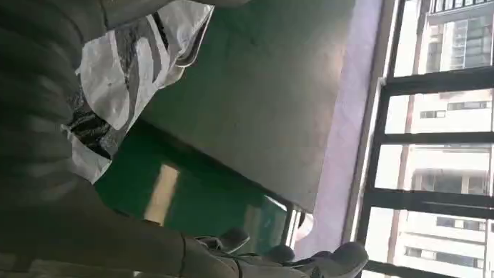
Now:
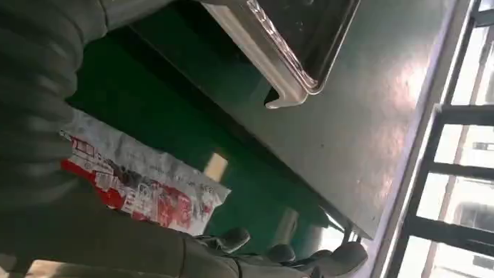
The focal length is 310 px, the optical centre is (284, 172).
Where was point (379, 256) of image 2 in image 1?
[345, 232]
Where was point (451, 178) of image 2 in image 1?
[404, 147]
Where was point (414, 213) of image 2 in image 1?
[372, 185]
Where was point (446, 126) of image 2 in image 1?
[392, 98]
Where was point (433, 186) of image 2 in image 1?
[388, 157]
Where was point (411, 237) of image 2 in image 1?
[372, 209]
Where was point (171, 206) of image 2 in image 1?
hidden
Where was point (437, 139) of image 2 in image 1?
[384, 111]
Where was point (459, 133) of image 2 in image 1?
[406, 104]
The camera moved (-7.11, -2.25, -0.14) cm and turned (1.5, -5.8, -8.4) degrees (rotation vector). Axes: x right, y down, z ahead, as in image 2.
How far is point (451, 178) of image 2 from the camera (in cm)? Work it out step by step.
In image 1: (404, 147)
Lens distortion: small
Without the rotation = (404, 147) rotated by (-1.5, 5.8, 8.4) degrees = (443, 175)
Shift in x = 443 - 451 = -8 px, too small to triangulate
Depth by eye ≈ 253.1 cm
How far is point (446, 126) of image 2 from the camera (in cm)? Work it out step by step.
In image 1: (392, 98)
Lens distortion: small
Without the rotation = (392, 98) rotated by (-1.5, 5.8, 8.4) degrees = (437, 123)
Shift in x = 437 - 446 = -9 px, too small to triangulate
Depth by eye ≈ 273.9 cm
